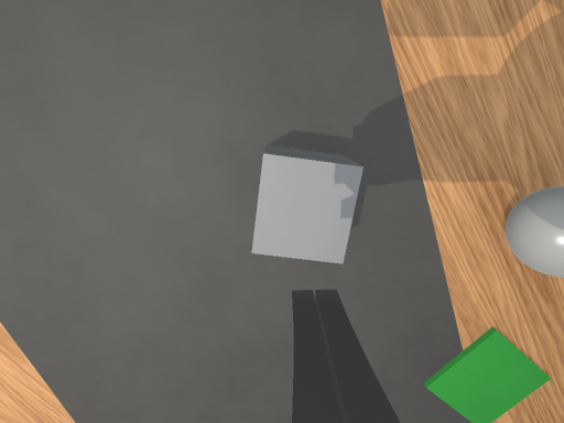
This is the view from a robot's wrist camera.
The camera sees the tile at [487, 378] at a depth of 10.3 inches.
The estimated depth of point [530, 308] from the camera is 9.7 inches.
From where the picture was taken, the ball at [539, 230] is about 7.2 inches away.
